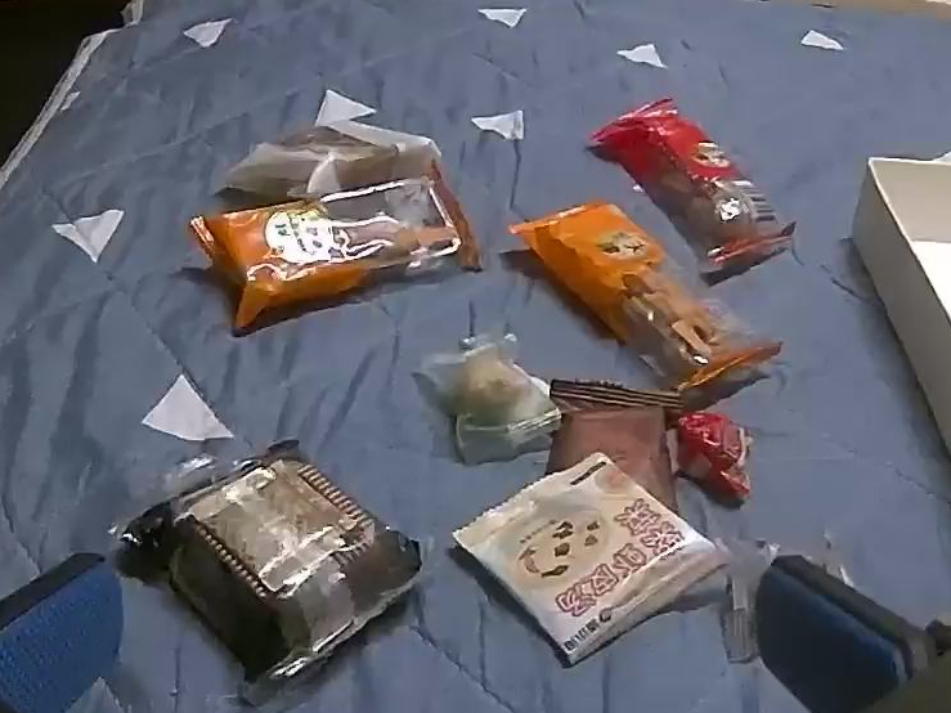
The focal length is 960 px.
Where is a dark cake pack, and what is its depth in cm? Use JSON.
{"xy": [267, 552], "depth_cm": 30.0}
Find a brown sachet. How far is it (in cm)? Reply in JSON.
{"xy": [608, 430], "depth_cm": 38.2}
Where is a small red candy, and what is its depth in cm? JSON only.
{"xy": [713, 451], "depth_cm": 37.1}
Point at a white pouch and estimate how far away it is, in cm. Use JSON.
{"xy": [591, 559], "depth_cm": 32.3}
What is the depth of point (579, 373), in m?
0.43
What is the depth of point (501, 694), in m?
0.30
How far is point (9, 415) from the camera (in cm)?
37.5
